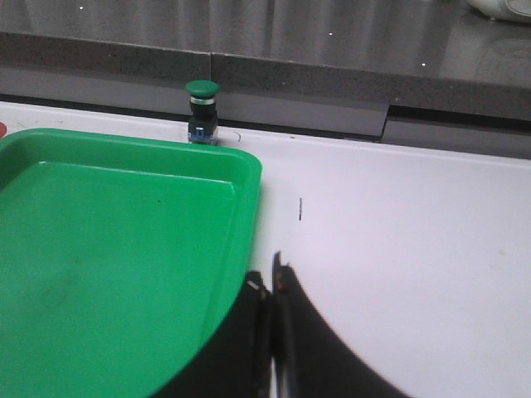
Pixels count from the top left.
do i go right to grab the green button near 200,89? No
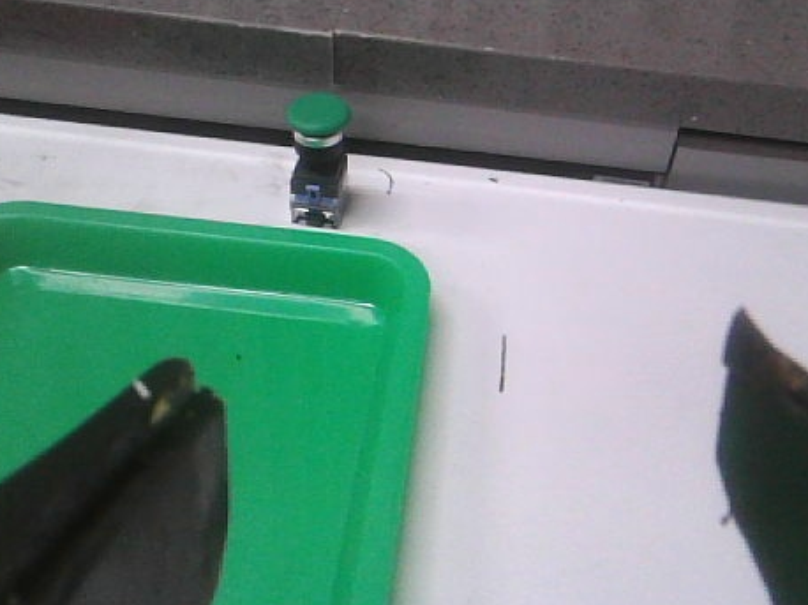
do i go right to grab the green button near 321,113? No
